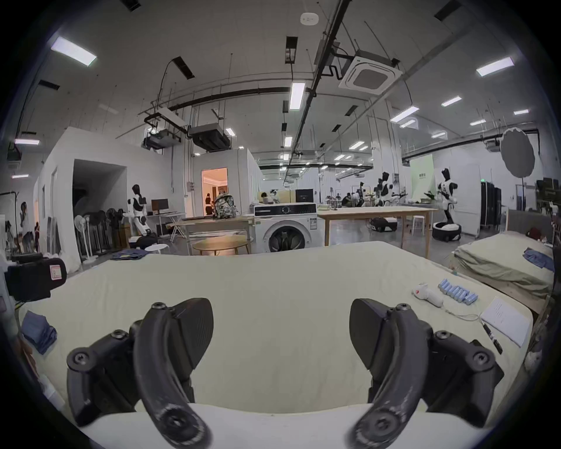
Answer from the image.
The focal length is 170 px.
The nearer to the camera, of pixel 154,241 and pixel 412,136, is pixel 154,241.
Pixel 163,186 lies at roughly 17.0 ft from the camera.
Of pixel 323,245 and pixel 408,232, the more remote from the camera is pixel 408,232.
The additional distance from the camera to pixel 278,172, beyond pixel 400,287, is 26.3 ft.
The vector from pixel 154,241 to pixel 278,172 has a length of 22.4 ft.
